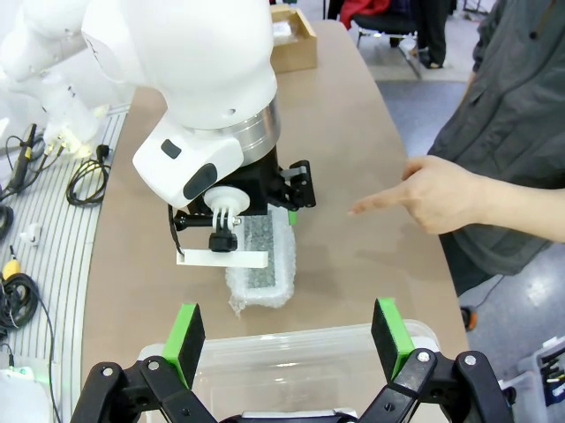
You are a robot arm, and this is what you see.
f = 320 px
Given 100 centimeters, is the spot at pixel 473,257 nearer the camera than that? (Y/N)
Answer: Y
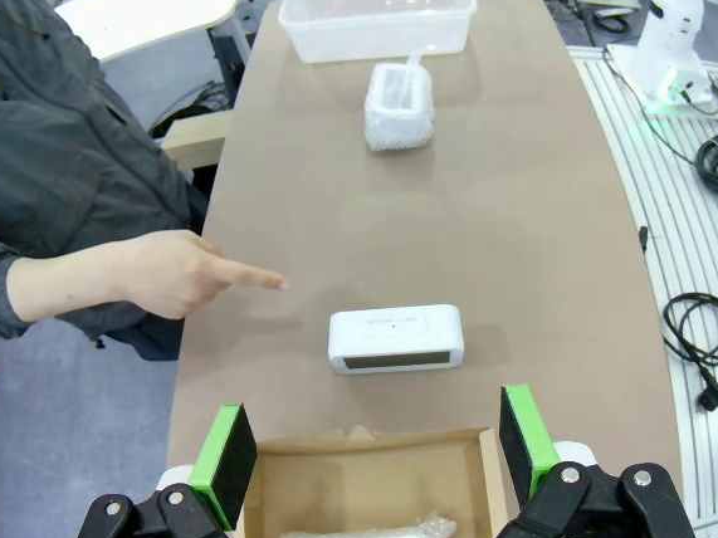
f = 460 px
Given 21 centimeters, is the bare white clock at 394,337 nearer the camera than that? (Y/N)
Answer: N
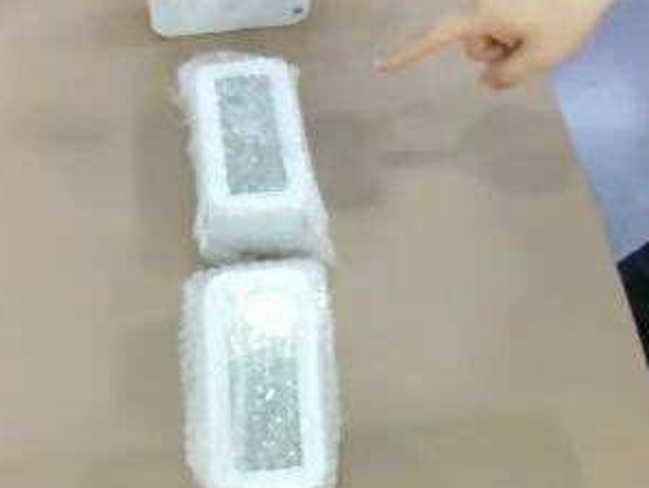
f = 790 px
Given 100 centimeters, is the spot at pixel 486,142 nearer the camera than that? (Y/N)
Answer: Y
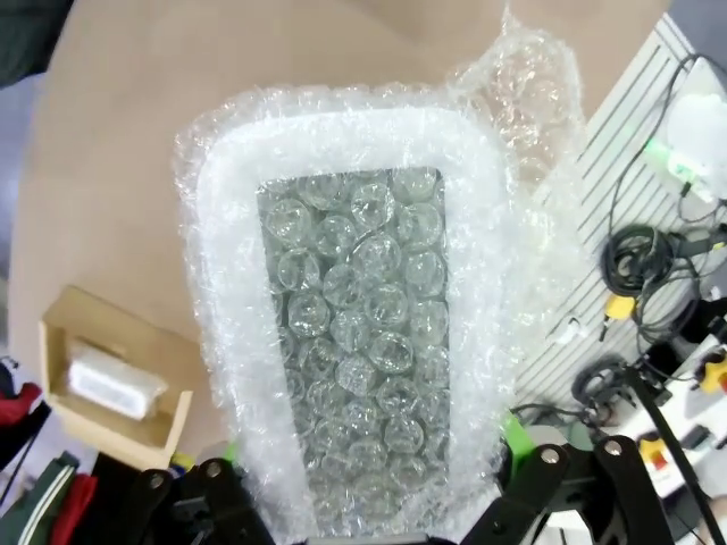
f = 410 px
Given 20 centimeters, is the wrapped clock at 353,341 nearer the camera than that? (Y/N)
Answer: Y
